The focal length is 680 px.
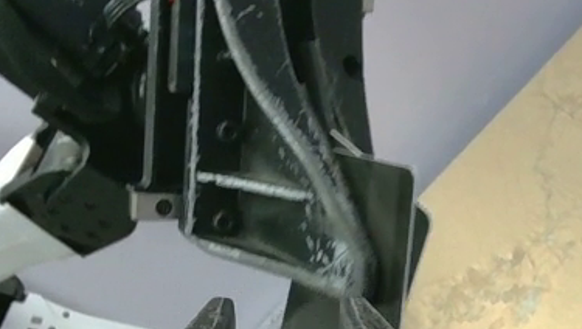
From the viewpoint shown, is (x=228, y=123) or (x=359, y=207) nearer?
(x=359, y=207)

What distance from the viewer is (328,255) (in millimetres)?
178

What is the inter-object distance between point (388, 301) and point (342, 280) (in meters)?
0.013

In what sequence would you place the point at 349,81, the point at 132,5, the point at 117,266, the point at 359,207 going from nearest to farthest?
the point at 359,207 → the point at 349,81 → the point at 132,5 → the point at 117,266

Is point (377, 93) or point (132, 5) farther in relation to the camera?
point (377, 93)

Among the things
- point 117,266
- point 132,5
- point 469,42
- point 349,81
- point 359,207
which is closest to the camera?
point 359,207

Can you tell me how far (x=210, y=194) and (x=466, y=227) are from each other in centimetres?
48.9

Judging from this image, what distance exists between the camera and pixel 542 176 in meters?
0.614

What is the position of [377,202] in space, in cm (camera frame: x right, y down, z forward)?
(2.3, 1.0, 17.8)

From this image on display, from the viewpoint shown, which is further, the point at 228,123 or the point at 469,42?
the point at 469,42

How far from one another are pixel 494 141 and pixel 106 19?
1.666ft

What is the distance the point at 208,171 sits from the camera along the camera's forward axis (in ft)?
0.719

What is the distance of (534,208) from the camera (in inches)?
23.66

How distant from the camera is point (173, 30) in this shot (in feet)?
0.742

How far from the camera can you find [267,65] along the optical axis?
0.203 metres

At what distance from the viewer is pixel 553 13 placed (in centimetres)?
73.6

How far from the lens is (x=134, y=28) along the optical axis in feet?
0.958

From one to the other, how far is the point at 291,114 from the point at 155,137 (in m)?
0.063

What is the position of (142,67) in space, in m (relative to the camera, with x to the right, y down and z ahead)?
(-0.065, -0.041, 0.300)

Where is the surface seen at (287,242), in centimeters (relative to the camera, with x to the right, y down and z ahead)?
(-0.1, 2.3, 19.6)

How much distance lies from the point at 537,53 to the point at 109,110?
579mm

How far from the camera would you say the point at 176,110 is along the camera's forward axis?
238mm

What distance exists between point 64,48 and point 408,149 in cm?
55.4
